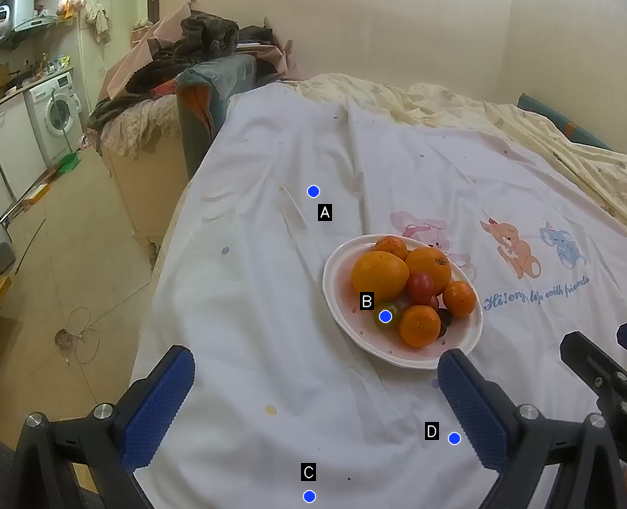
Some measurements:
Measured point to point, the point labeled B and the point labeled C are 19.0 cm apart.
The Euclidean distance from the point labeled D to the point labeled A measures 38.5 cm.
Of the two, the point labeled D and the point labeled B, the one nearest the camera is the point labeled D.
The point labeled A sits 44.9 cm from the camera.
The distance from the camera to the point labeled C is 15.6 cm.
